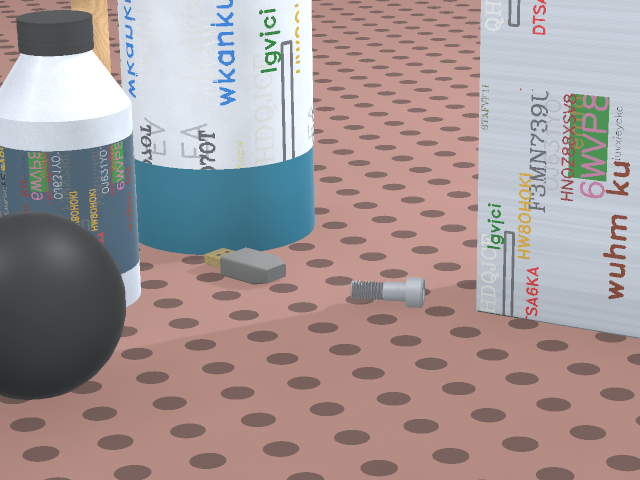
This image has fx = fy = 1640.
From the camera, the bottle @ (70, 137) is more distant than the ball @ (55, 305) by 9.0 cm.
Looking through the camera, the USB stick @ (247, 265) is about 69.9 cm away.
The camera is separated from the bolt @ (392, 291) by 66.8 cm.
